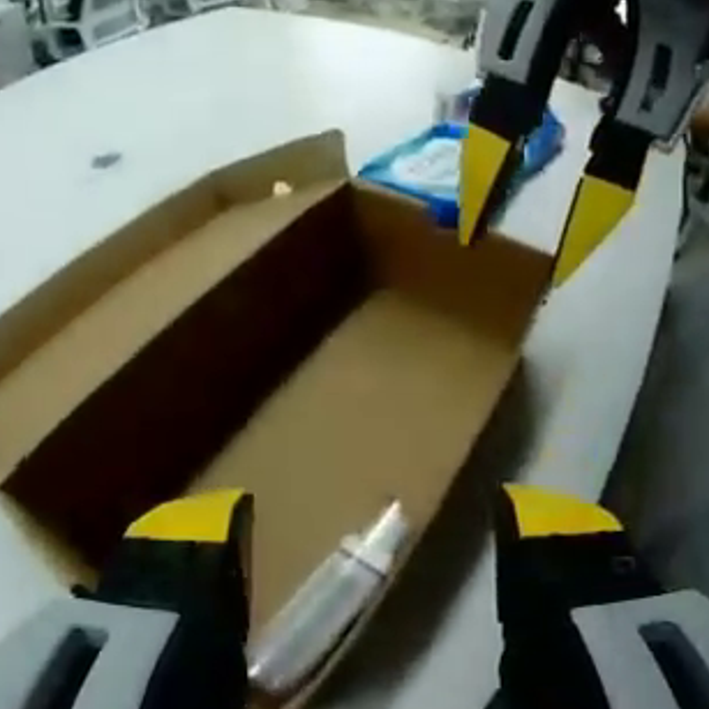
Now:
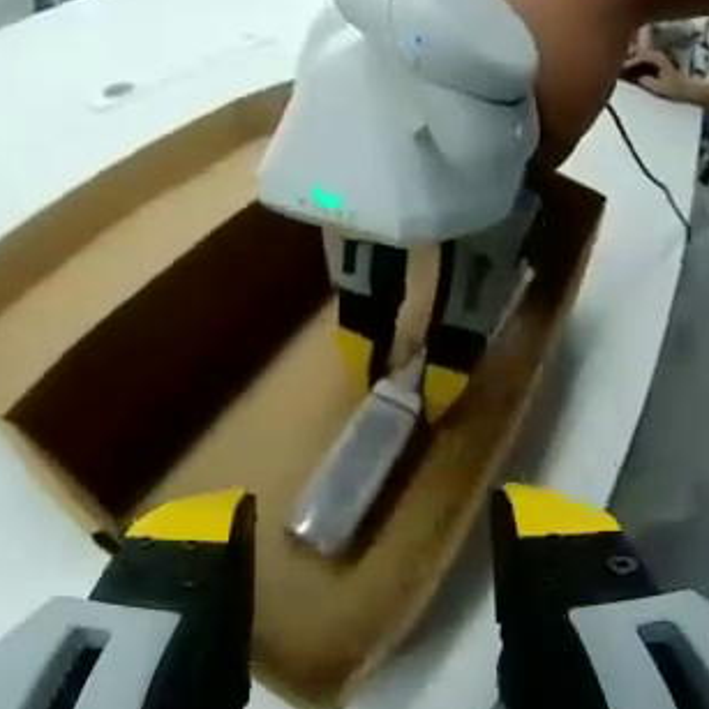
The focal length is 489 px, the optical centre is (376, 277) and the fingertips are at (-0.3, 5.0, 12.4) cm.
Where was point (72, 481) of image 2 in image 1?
[63, 546]
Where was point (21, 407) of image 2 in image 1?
[16, 477]
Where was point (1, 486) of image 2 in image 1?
out of view
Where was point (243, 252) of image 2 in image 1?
[232, 309]
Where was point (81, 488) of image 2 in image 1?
[71, 551]
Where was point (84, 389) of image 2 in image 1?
[78, 452]
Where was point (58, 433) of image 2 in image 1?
[50, 499]
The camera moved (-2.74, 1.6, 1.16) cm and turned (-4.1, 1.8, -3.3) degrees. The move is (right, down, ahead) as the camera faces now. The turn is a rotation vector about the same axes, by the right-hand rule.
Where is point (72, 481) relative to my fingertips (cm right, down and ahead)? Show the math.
Match in image 1: (63, 546)
Lens distortion: too large to triangulate
Depth by eye: about 16.1 cm
Right of the camera: about -12.6 cm
Down from the camera: about 8.4 cm
Offset = (right, down, depth) - fingertips = (-12.6, 8.4, 16.1) - (-0.3, 5.0, 12.4) = (-12.3, 3.4, 3.7) cm
Between the fingers? no
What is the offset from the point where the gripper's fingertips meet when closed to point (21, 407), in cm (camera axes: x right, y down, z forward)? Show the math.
Match in image 1: (16, 477)
Lens distortion: too large to triangulate
Depth by eye: about 14.7 cm
Right of the camera: about -13.7 cm
Down from the camera: about 5.0 cm
Offset = (right, down, depth) - fingertips = (-13.7, 5.0, 14.7) - (-0.3, 5.0, 12.4) = (-13.4, 0.0, 2.3) cm
Between the fingers? no
